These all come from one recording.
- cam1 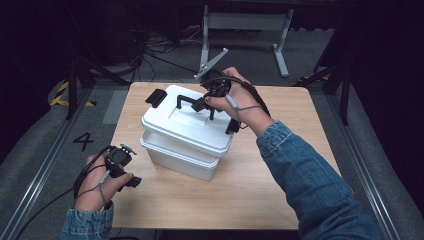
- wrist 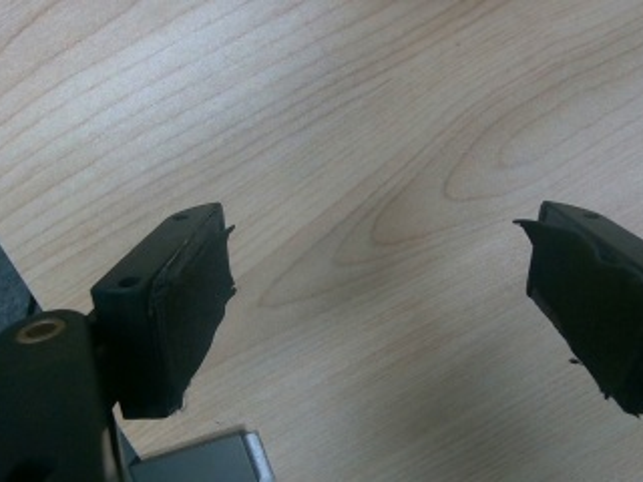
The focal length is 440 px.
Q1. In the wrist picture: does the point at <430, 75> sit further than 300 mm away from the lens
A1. No

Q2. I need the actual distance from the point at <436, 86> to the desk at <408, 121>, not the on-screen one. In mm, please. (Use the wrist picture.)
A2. 16 mm

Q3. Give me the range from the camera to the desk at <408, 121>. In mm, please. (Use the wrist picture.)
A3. 154 mm

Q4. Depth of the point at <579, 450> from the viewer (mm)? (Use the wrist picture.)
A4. 159 mm

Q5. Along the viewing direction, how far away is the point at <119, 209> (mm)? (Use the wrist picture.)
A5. 164 mm

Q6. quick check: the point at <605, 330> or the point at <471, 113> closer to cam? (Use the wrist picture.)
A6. The point at <605, 330>

